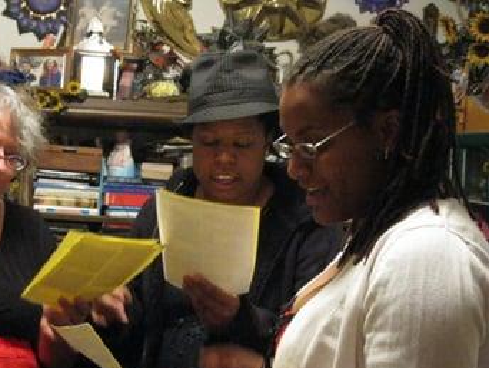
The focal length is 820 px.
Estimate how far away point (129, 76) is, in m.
3.227
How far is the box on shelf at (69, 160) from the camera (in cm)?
311.9
